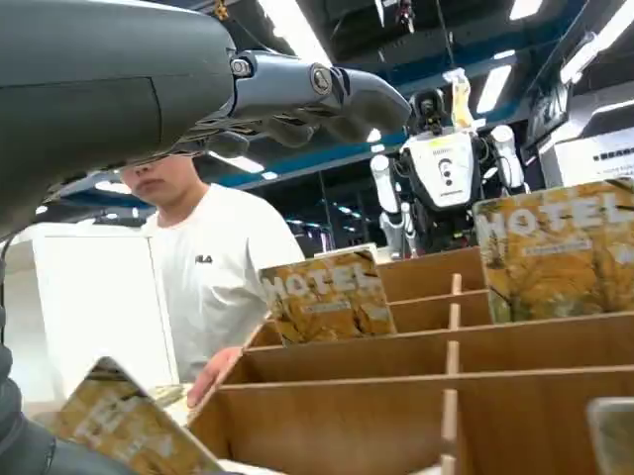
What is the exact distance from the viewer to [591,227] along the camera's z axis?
0.141 m

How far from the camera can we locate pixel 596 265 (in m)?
0.140

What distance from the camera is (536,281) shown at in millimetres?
145

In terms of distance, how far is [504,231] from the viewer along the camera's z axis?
148 mm

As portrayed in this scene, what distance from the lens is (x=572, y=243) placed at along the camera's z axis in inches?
5.61

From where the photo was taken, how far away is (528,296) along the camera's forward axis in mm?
146

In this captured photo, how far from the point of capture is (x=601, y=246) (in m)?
0.140

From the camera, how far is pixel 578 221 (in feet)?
0.467

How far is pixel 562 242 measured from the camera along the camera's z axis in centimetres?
14.3
